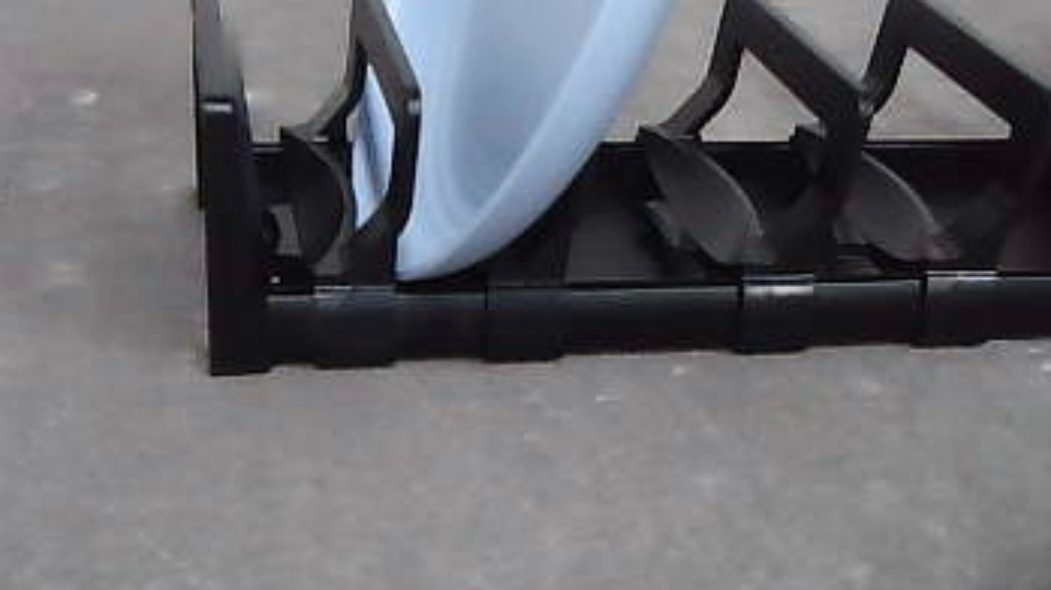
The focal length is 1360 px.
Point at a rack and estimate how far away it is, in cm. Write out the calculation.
Position in the image: (832, 233)
Endpoints: (786, 22), (798, 347)
Apparent size = sqrt((798 - 786)^2 + (347 - 22)^2) = 325 px
Real size ≈ 10.1 cm
Distance = focal length * real size / apparent size = 1360 * 10.1 / 325 = 42.3 cm
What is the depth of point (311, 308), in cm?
37.2
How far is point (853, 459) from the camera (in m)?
0.364
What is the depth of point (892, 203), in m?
0.433
